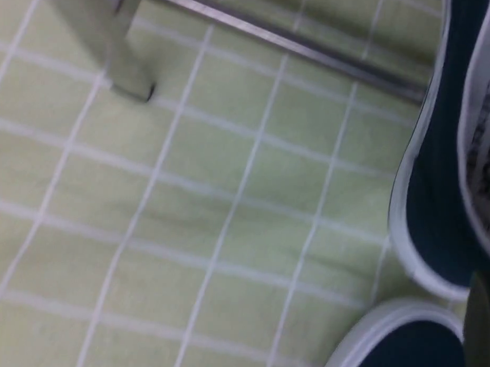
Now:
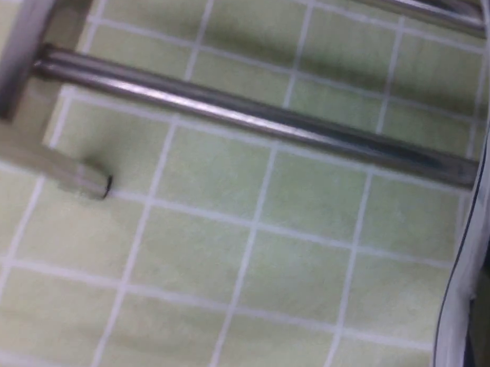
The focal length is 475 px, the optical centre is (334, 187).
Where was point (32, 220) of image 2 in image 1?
[86, 116]
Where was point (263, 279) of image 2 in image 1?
[263, 178]
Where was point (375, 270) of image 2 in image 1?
[348, 179]
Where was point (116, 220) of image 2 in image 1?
[151, 122]
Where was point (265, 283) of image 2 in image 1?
[264, 181]
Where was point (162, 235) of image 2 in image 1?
[187, 137]
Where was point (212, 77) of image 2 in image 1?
[231, 17]
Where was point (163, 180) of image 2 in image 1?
[189, 95]
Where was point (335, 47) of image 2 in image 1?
[330, 1]
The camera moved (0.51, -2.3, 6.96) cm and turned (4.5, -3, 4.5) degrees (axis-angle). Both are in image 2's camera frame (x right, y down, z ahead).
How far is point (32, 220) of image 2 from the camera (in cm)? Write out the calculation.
In image 1: (86, 116)
Lens distortion: small
With the camera's turn undone = (86, 116) rotated by (-4.5, 3, -4.5) degrees = (115, 173)
Shift in x = 115 − 32 = 83 px
Pixels from centre = 115 − 334 = -219 px
Depth = (focal length × move right − pixels from centre × move ahead) ÷ shift = (475 × 0.51 − (-219) × 6.96) ÷ 83 = (242.25 − (-1524.24)) ÷ 83 = 1766.49 ÷ 83 = 21.3 cm
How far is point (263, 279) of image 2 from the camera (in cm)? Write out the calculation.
In image 1: (263, 178)
Lens distortion: small
With the camera's turn undone = (263, 178) rotated by (-4.5, 3, -4.5) degrees = (289, 220)
Shift in y = 220 − 279 = -59 px
Pixels from centre = 220 − 187 = 33 px
Depth = (focal length × move down − pixels from centre × move ahead) ÷ shift = (475 × (-2.3) − 33 × 6.96) ÷ (-59) = (-1092.5 − 229.68) ÷ (-59) = -1322.18 ÷ (-59) = 22.4 cm
